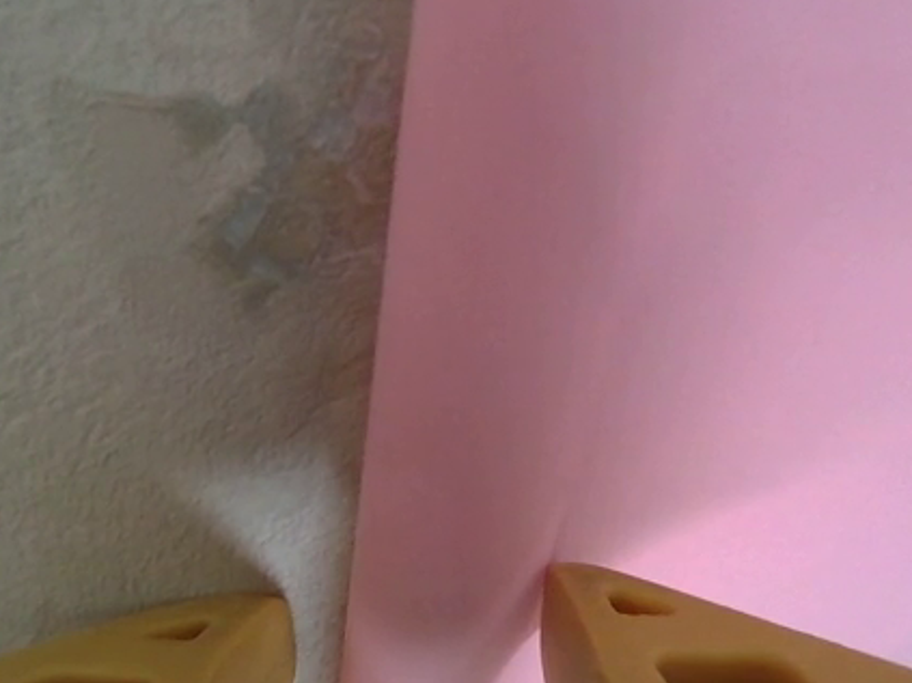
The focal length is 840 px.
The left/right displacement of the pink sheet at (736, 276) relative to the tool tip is 3.3 centimetres to the right.
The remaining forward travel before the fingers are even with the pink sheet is 0.5 centimetres.
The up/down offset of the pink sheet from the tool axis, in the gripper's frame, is 3.8 centimetres up.
